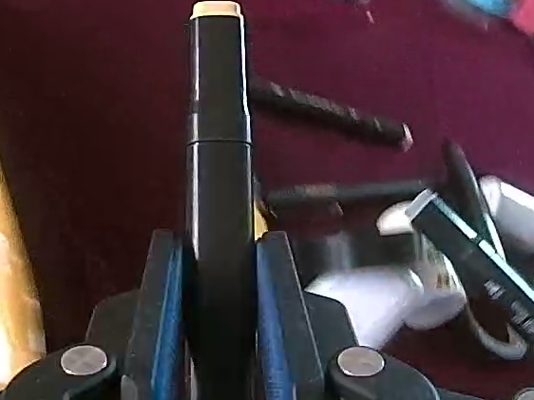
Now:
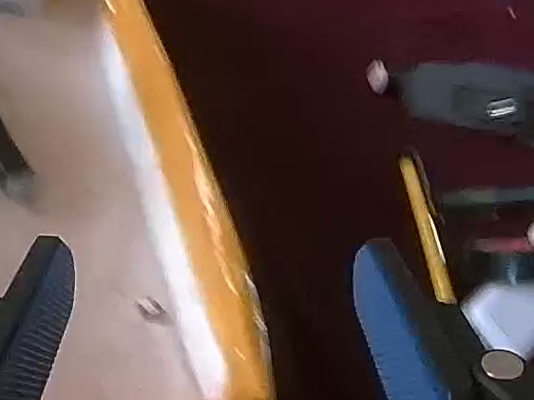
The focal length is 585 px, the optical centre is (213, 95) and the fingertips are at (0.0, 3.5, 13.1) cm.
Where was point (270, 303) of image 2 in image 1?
[65, 295]
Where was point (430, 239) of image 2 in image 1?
[258, 234]
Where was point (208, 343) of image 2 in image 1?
out of view
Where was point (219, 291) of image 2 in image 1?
[5, 281]
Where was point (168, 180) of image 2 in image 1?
out of view
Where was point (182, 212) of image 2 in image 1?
out of view
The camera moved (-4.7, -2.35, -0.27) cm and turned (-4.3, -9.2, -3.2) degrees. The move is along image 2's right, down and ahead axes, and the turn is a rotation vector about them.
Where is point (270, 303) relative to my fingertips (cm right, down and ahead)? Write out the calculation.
Match in image 1: (65, 295)
Lens distortion: too large to triangulate
Depth ≈ 23.3 cm
Right of the camera ≈ 2.4 cm
Down from the camera ≈ 8.7 cm
From the fingertips = (right, down, depth) − fingertips = (2.4, 8.7, 23.3) − (0.0, 3.5, 13.1) = (2.4, 5.2, 10.2) cm
Between the fingers? no
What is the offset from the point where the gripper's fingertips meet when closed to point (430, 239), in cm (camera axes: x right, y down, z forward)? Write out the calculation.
Match in image 1: (258, 234)
Lens distortion: too large to triangulate
Depth ≈ 27.3 cm
Right of the camera ≈ 10.9 cm
Down from the camera ≈ 7.2 cm
From the fingertips = (right, down, depth) − fingertips = (10.9, 7.2, 27.3) − (0.0, 3.5, 13.1) = (10.9, 3.7, 14.2) cm
Between the fingers? no
